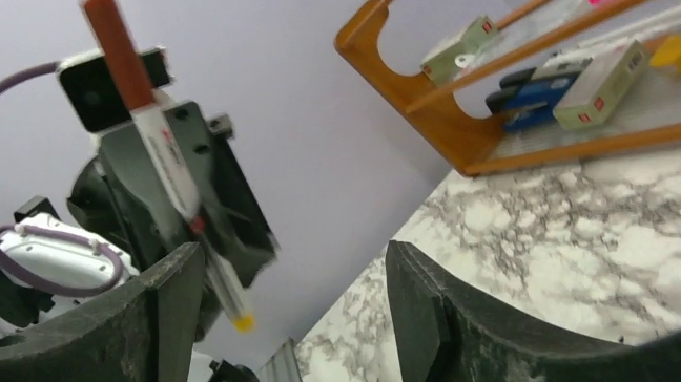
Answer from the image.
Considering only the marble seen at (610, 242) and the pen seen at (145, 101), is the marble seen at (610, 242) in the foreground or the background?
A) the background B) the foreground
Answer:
A) the background
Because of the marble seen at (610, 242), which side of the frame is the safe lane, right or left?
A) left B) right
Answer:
A) left
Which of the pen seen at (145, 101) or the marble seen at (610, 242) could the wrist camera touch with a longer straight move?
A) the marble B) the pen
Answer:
A) the marble
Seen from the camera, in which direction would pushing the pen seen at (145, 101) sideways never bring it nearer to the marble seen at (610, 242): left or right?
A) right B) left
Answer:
B) left
